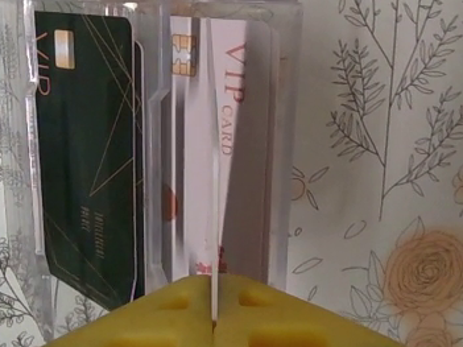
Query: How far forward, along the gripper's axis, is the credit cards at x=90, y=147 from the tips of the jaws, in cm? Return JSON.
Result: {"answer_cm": 6.0}
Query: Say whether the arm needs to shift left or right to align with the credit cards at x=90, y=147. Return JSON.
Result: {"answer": "left"}
